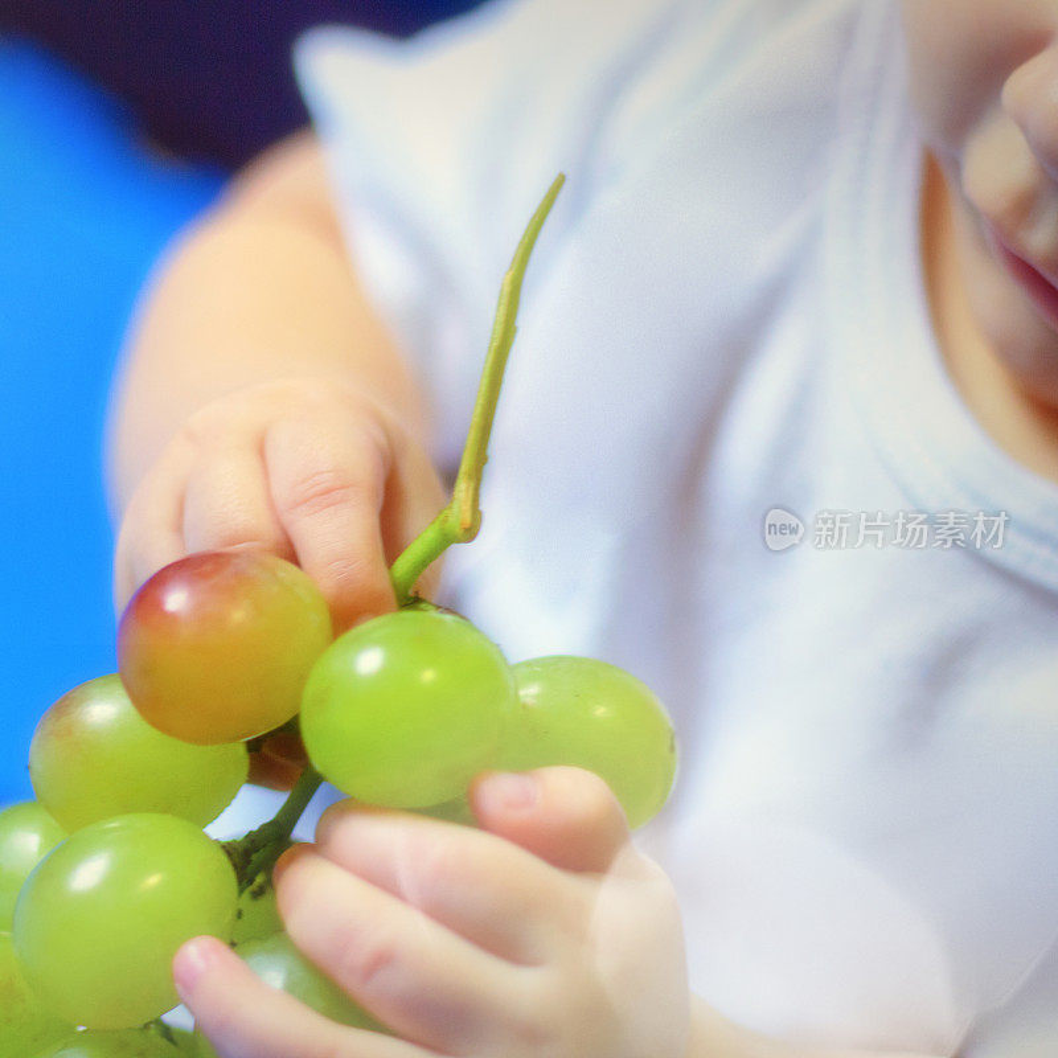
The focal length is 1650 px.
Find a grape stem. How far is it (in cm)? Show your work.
Position in the image: (425, 544)
Edge pixels: (240, 893), (562, 173)
Size in the image = √((562 − 240)² + (893 − 173)²) = 789 px
Real size ≈ 8.8 cm
Depth = focal length × real size / size in the image = 1650 × 8.8 / 789 = 18.4 cm
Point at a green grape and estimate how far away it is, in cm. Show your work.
Position in the image: (121, 917)
Edge pixels: (41, 996), (203, 835)
Size in the image = √((203 − 41)² + (996 − 835)²) = 228 px
Real size ≈ 2.4 cm
Depth = focal length × real size / size in the image = 1650 × 2.4 / 228 = 17.4 cm
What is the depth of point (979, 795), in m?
0.225
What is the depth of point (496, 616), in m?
0.252
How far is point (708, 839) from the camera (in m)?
0.225
